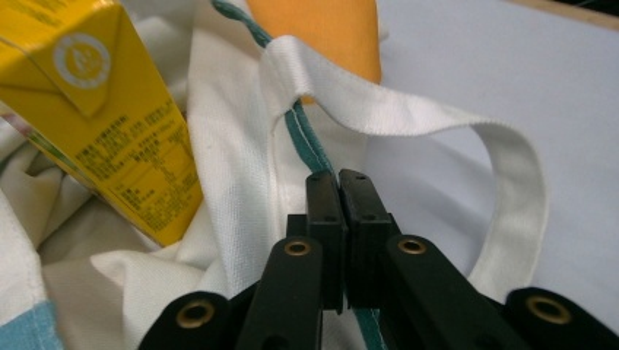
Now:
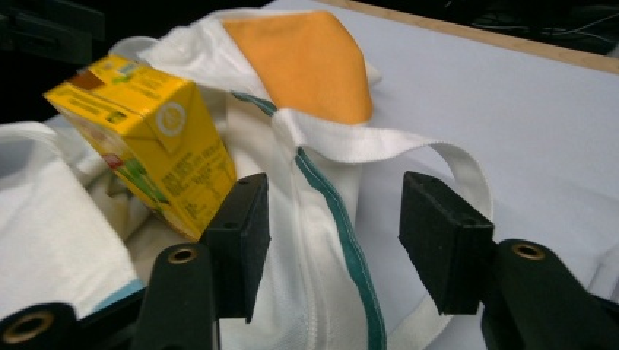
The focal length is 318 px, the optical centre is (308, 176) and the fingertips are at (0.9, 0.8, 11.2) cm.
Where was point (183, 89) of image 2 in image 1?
[102, 15]
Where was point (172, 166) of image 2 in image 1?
[95, 136]
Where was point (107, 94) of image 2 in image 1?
out of view
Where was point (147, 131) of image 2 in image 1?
[38, 77]
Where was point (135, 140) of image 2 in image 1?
[14, 91]
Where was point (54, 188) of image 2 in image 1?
out of view
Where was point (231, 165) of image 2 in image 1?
[187, 135]
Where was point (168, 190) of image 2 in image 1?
[89, 170]
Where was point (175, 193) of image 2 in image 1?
[102, 174]
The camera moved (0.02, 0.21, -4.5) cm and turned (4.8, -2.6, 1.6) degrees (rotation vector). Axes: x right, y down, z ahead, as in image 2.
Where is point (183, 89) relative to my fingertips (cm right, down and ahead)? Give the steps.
Match in image 1: (102, 15)
Lens distortion: small
With the camera's turn undone = (102, 15) rotated by (-4.8, 2.6, -1.6) degrees = (125, 56)
Shift in x = 125 − 183 = -58 px
Pixels from centre = 125 − 308 = -183 px
Depth = (focal length × move right − pixels from centre × move ahead) / shift = (318 × 0.02 − (-183) × (-4.5)) / (-58) = (6.36 − 823.5) / (-58) = -817.14 / (-58) = 14.1 cm
Right of the camera = (x − centre x) × depth / focal length = (183 − 308) × 14.1 / 318 = -5.5 cm
Down from the camera = (y − centre y) × depth / focal length = (89 − 176) × 14.1 / 318 = -3.9 cm
From the fingertips = (right, down, depth) − fingertips = (-5.5, -3.9, 14.1) − (0.9, 0.8, 11.2) = (-6.4, -4.7, 2.9) cm
Would closing now pinch that exact spot? no
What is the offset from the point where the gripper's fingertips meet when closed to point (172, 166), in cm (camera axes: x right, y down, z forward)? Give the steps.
Match in image 1: (95, 136)
Lens distortion: small
With the camera's turn undone = (95, 136) rotated by (-4.8, 2.6, -1.6) degrees = (116, 169)
Shift in x = 116 − 172 = -56 px
Pixels from centre = 116 − 308 = -192 px
Depth = (focal length × move right − pixels from centre × move ahead) / shift = (318 × 0.02 − (-192) × (-4.5)) / (-56) = (6.36 − 864) / (-56) = -857.64 / (-56) = 15.3 cm
Right of the camera = (x − centre x) × depth / focal length = (172 − 308) × 15.3 / 318 = -6.5 cm
Down from the camera = (y − centre y) × depth / focal length = (166 − 176) × 15.3 / 318 = -0.5 cm
From the fingertips = (right, down, depth) − fingertips = (-6.5, -0.5, 15.3) − (0.9, 0.8, 11.2) = (-7.4, -1.3, 4.1) cm
Would closing now pinch that exact spot? no
